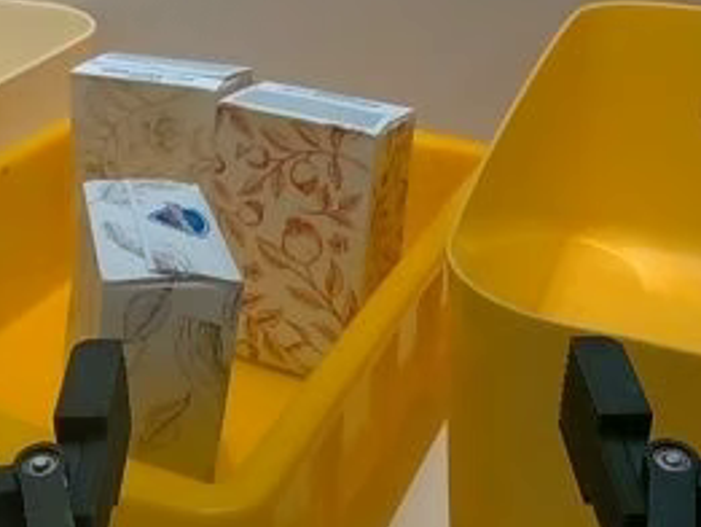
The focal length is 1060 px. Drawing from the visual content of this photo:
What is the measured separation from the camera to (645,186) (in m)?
0.49

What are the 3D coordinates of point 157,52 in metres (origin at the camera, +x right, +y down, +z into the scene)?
(-0.105, -0.114, 0.560)

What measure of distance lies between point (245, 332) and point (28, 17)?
0.28m

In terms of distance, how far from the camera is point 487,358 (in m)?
0.23

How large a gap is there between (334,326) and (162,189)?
0.351ft

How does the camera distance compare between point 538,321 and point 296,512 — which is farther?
point 296,512

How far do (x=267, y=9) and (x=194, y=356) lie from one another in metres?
0.30

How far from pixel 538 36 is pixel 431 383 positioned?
191 millimetres

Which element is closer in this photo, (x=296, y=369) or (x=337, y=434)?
(x=337, y=434)

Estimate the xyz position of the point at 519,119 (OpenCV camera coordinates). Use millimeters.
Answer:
(54, -47, 342)

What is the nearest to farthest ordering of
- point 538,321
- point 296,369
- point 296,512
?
point 538,321 < point 296,512 < point 296,369

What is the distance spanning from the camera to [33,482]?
14.8 cm

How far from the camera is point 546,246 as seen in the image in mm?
477

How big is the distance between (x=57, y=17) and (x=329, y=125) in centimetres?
27.8

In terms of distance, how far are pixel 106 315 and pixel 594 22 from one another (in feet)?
0.95

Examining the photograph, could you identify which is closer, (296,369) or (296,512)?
(296,512)

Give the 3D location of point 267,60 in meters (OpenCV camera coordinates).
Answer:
(-0.043, -0.105, 0.540)

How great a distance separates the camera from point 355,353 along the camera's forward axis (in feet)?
0.95

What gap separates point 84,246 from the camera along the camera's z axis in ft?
0.91

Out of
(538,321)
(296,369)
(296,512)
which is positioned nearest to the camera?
(538,321)

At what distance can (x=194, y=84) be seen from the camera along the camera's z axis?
381mm

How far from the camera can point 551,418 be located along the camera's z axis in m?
0.23

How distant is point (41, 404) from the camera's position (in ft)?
1.24
